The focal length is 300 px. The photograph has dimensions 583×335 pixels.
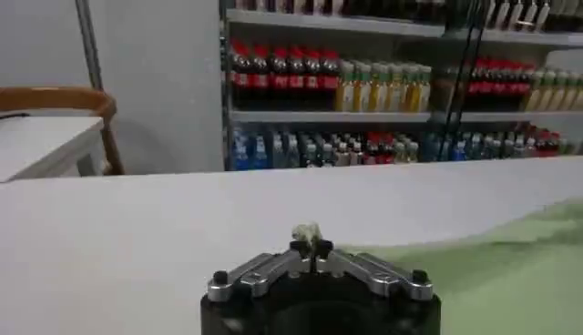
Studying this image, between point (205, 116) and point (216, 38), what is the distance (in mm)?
419

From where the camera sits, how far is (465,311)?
0.249m

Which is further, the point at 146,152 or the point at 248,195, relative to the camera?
the point at 146,152

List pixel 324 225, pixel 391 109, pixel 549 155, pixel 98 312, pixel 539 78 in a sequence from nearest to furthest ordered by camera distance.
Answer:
1. pixel 98 312
2. pixel 324 225
3. pixel 391 109
4. pixel 539 78
5. pixel 549 155

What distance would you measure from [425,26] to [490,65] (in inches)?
16.85

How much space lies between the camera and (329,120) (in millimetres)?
1253

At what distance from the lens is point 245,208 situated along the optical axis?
389 millimetres

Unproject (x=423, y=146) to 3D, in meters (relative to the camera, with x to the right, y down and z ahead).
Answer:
(0.624, -0.121, 1.432)

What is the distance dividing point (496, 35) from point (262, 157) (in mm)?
1158

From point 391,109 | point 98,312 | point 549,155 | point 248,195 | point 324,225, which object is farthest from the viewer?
point 549,155

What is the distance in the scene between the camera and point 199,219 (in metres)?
0.357

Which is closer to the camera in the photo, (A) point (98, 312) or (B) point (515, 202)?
(A) point (98, 312)

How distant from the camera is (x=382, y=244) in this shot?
330mm

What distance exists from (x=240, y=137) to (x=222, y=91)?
34.0 cm

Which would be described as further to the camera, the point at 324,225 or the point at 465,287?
the point at 324,225

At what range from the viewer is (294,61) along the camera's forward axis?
1.173 metres

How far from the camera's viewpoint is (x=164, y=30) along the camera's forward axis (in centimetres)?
149.9

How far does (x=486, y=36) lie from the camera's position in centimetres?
130.7

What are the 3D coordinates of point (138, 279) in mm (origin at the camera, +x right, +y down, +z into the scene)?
(-137, 96, 266)

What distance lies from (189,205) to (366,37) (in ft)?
4.751

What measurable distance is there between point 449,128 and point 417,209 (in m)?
1.061

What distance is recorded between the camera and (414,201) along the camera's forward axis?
0.427m

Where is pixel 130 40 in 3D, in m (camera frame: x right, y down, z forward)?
(-0.810, -0.656, 1.493)
